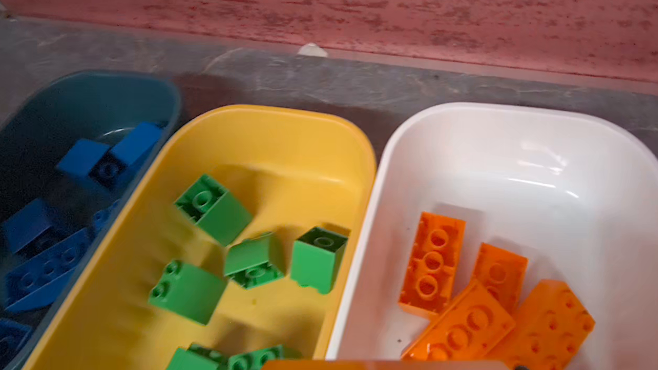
The green brick near (205, 204) appears at a camera distance of 27 centimetres.
The white tub appears at a camera distance of 26 centimetres.
The long orange lego near (426, 291) appears at a camera distance of 23 centimetres.
The breadth of the long orange lego near (426, 291) is about 3 centimetres.
The longest visible dimension of the long orange lego near (426, 291) is 7 centimetres.
